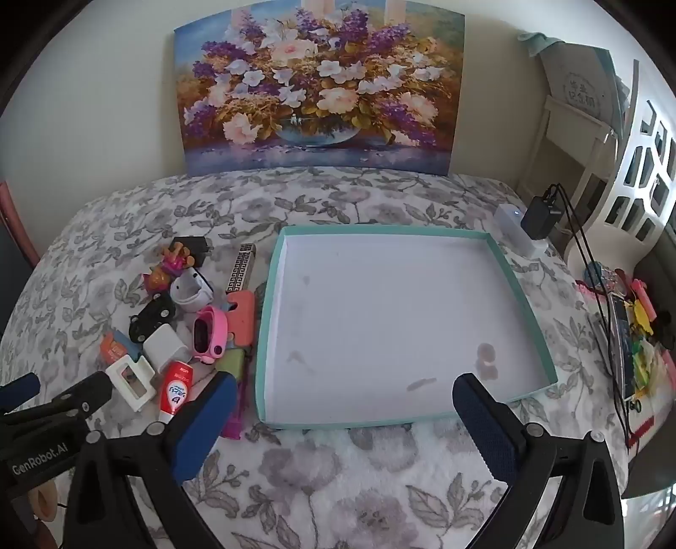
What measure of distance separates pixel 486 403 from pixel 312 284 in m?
0.241

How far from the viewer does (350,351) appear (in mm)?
246

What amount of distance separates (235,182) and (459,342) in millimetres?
481

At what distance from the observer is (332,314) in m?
0.271

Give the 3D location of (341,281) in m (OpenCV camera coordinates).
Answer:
(-0.001, -0.018, 0.298)

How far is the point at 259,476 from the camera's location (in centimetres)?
17.2

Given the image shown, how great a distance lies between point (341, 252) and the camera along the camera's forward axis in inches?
12.83

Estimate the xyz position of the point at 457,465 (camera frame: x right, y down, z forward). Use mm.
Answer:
(102, 149, 178)

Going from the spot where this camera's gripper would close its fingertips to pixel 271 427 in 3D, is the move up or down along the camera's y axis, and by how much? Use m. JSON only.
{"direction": "down", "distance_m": 0.068}

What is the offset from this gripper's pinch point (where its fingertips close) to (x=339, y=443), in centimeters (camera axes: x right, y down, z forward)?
(-0.4, 8.7, 6.5)

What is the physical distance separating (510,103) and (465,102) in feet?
0.421

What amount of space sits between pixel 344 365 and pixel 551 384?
22.5cm

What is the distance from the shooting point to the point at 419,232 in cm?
32.8

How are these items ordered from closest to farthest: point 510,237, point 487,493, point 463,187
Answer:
1. point 487,493
2. point 510,237
3. point 463,187

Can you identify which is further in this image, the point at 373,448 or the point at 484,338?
the point at 484,338

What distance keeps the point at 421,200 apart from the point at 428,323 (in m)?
0.242

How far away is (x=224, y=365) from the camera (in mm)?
213

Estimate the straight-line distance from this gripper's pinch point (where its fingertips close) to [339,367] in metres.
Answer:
0.111

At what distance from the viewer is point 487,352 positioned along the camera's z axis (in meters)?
0.245

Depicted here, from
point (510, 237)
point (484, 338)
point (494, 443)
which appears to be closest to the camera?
point (494, 443)

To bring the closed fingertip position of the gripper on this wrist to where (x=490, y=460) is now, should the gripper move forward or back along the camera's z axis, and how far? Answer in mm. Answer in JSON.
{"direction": "back", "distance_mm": 64}

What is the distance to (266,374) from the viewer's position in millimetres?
225

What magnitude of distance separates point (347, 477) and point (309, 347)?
12.7 centimetres

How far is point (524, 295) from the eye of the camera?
259 mm

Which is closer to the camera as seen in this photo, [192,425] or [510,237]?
[192,425]

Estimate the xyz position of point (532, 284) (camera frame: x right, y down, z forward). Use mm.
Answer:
(283, -19, 312)
